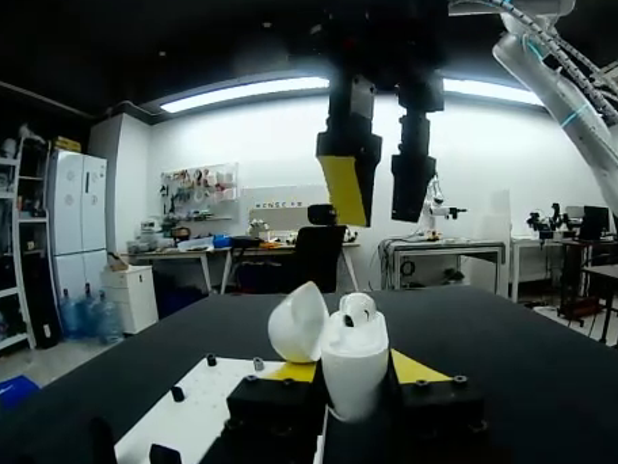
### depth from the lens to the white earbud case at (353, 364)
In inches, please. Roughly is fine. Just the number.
4

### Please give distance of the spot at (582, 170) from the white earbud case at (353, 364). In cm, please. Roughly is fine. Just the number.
453

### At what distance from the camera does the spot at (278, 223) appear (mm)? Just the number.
3165

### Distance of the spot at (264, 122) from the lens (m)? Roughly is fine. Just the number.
3.30

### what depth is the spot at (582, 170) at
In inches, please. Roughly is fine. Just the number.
100

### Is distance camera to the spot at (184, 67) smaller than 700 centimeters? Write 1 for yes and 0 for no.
1

